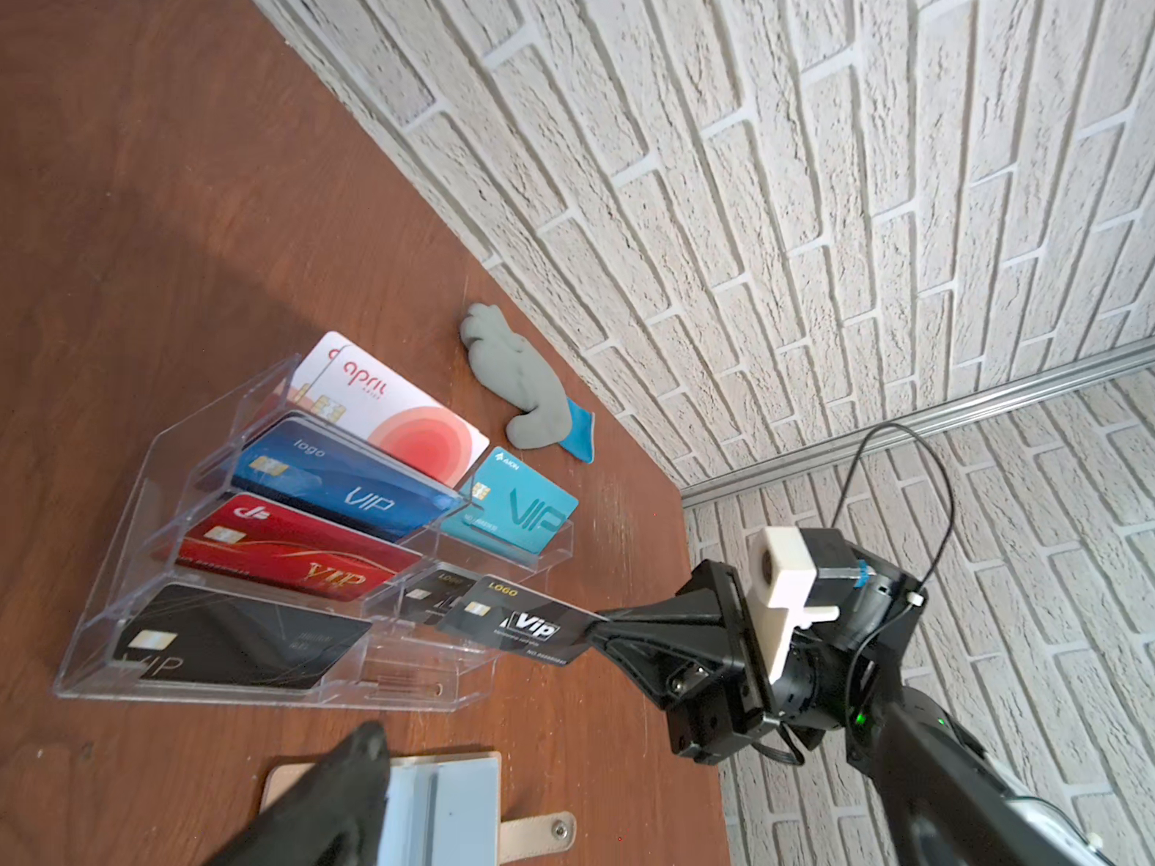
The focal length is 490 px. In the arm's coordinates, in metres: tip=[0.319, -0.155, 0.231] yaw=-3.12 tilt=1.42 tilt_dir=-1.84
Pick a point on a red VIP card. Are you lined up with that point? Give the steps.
Red VIP card: pixel (264, 541)
Spot straight below the gripper: (53, 851)
Error right in the image ≈ -0.012 m, after correcting for the viewing angle (in raw pixels, the point is right of the landing spot)
Error up in the image ≈ 0.093 m
Image right, in the arm's axes = (cos(yaw), sin(yaw)) = (cos(-3.12), sin(-3.12)) = (-1.000, -0.022)
Image up, in the arm's axes = (-sin(yaw), cos(yaw)) = (0.022, -1.000)
Move = error right × image right + error up × image up = -0.012 × (-1.000, -0.022) + 0.093 × (0.022, -1.000) = (0.014, -0.093) m
Goal = tip + move = (0.319, -0.155) + (0.014, -0.093) = (0.333, -0.248) m
Distance to move = √(0.014² + (-0.093)²) = 0.094 m
Lined up (within 0.02 m)? 0.094 ≥ 0.02, so no
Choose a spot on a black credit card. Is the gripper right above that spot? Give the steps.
Black credit card: pixel (205, 636)
Spot straight below the gripper: (53, 851)
Error right in the image ≈ -0.005 m, after correcting for the viewing angle (in raw pixels, the point is right of the landing spot)
Error up in the image ≈ 0.062 m
Image right, in the arm's axes = (cos(yaw), sin(yaw)) = (cos(-3.12), sin(-3.12)) = (-1.000, -0.022)
Image up, in the arm's axes = (-sin(yaw), cos(yaw)) = (0.022, -1.000)
Move = error right × image right + error up × image up = -0.005 × (-1.000, -0.022) + 0.062 × (0.022, -1.000) = (0.006, -0.062) m
Goal = tip + move = (0.319, -0.155) + (0.006, -0.062) = (0.325, -0.217) m
Distance to move = √(0.006² + (-0.062)²) = 0.062 m
Lined up (within 0.02 m)? 0.062 ≥ 0.02, so no
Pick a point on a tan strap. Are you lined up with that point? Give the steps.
Tan strap: pixel (542, 834)
Spot straight below the gripper: (53, 851)
Error right in the image ≈ 0.254 m
Error up in the image ≈ 0.038 m
Image right, in the arm's axes = (cos(yaw), sin(yaw)) = (cos(-3.12), sin(-3.12)) = (-1.000, -0.022)
Image up, in the arm's axes = (-sin(yaw), cos(yaw)) = (0.022, -1.000)
Move = error right × image right + error up × image up = 0.254 × (-1.000, -0.022) + 0.038 × (0.022, -1.000) = (-0.253, -0.044) m
Goal = tip + move = (0.319, -0.155) + (-0.253, -0.044) = (0.066, -0.199) m
Distance to move = √((-0.253)² + (-0.044)²) = 0.257 m
Lined up (within 0.02 m)? 0.257 ≥ 0.02, so no
